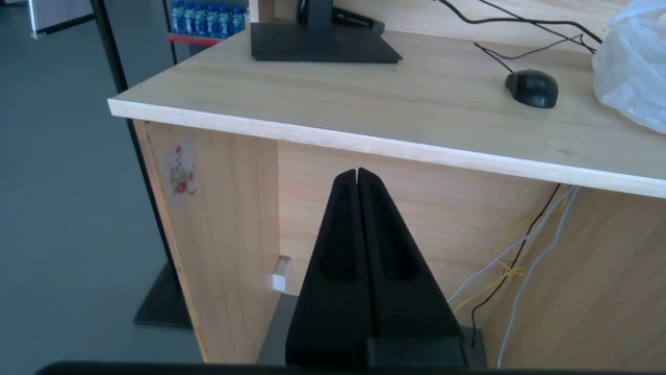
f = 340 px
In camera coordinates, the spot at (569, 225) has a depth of 80.4cm.
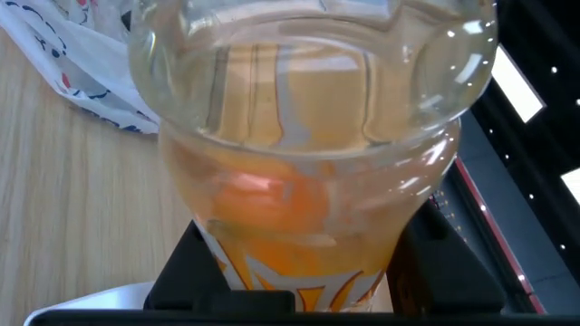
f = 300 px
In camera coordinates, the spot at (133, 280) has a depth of 23.3cm.
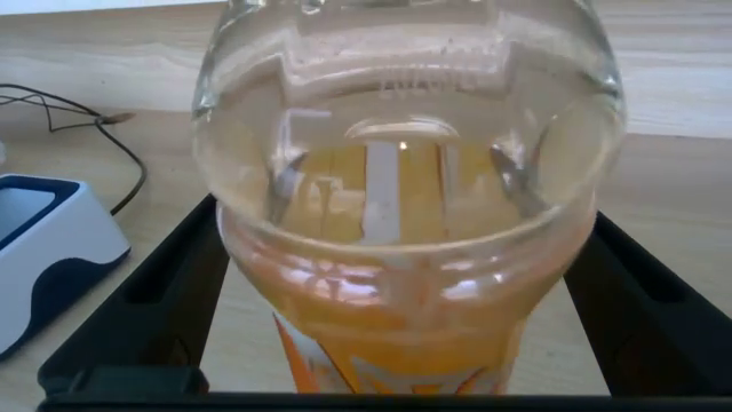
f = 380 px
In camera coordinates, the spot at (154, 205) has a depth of 36.5cm.
